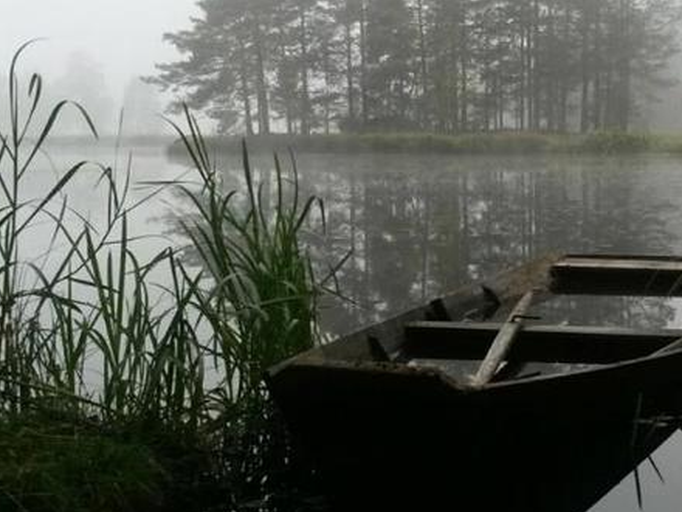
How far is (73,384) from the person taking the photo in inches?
70.7

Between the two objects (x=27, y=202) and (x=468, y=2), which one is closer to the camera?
(x=27, y=202)

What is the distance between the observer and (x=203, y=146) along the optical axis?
1.93m

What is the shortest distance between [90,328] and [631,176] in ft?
26.2

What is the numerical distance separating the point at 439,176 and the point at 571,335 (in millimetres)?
7166

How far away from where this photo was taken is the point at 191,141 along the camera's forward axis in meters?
2.07

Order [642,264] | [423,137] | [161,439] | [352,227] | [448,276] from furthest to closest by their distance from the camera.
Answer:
[423,137]
[352,227]
[448,276]
[642,264]
[161,439]

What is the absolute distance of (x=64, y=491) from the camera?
4.39 feet

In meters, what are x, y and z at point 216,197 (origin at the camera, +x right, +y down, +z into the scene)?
(-0.21, -0.10, 1.93)

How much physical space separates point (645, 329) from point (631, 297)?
128 cm

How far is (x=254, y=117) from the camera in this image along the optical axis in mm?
11260

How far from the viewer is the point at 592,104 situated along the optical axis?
15710 mm

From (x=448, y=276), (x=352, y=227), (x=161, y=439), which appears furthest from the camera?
(x=352, y=227)

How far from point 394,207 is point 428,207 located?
0.68 feet

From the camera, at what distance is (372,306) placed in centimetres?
333

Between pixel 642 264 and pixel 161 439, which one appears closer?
pixel 161 439

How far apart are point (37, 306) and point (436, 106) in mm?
13276

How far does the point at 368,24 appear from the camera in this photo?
14075 mm

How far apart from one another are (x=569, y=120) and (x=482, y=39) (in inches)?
82.5

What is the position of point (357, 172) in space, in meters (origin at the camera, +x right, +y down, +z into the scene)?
(0.16, -0.75, 9.68)

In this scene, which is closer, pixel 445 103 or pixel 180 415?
pixel 180 415

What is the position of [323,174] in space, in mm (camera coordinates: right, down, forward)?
(-139, -711, 9373)

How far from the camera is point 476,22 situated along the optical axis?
50.1ft
